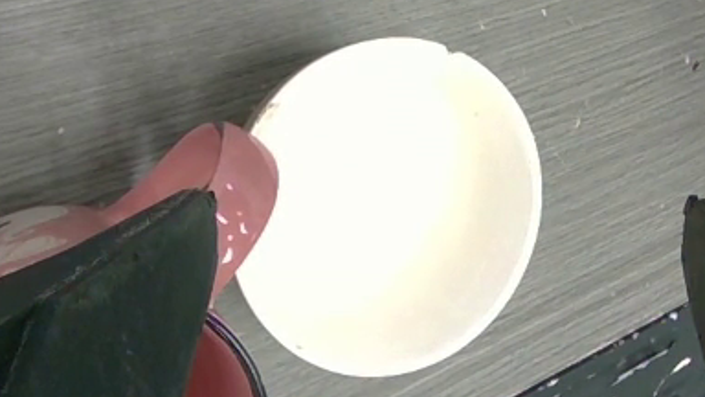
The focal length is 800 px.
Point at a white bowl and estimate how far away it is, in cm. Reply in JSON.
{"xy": [382, 271], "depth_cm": 30.8}
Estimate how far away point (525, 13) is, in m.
0.36
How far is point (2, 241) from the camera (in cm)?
22.2
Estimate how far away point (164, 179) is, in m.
0.23
